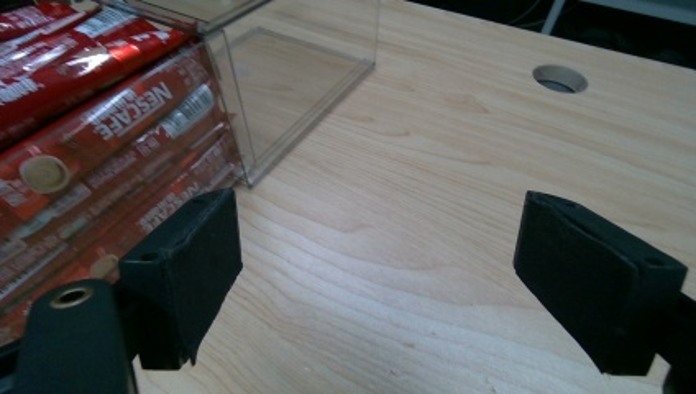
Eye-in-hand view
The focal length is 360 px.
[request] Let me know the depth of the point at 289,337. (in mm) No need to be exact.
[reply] 183
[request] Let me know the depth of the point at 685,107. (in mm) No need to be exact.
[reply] 314
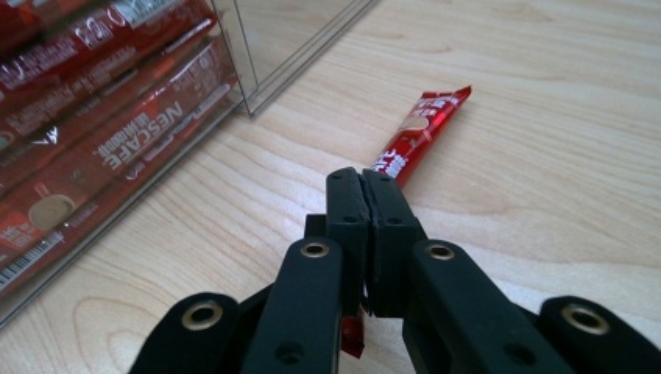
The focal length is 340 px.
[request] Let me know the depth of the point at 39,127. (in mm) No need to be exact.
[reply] 109
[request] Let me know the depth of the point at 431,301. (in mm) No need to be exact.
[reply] 62
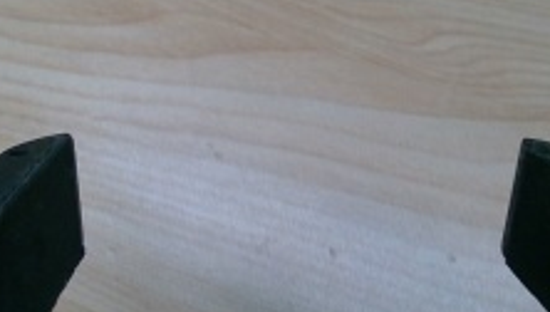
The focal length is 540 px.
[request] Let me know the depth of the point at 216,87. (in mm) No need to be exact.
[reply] 185
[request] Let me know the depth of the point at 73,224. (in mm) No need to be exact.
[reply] 90
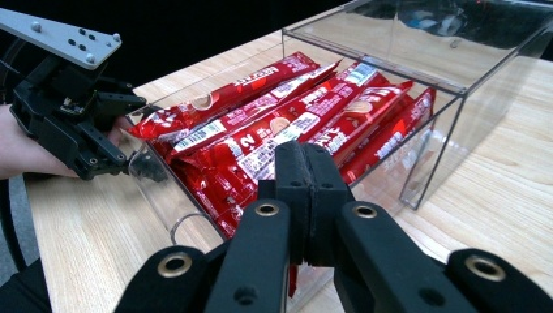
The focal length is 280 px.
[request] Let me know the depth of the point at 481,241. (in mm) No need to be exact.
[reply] 208
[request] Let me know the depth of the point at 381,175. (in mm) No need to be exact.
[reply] 152
